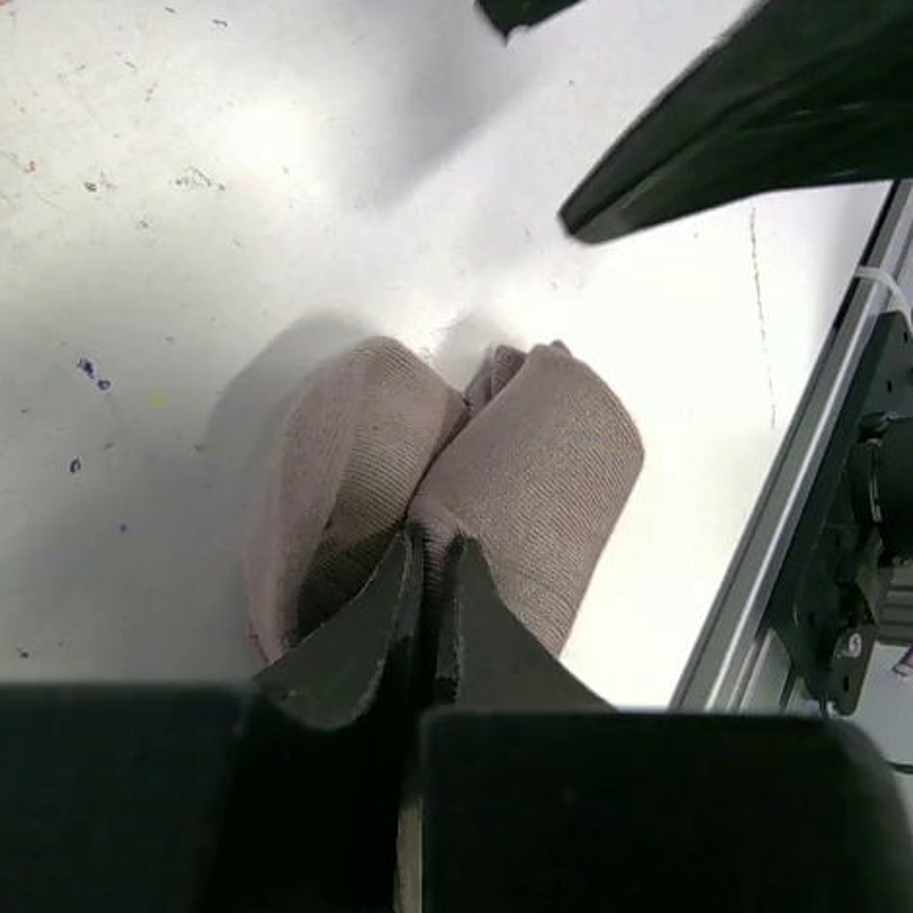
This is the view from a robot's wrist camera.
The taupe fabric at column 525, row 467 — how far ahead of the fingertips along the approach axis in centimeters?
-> 1.6 cm
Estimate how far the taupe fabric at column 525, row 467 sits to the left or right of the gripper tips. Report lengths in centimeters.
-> 1.6 cm right
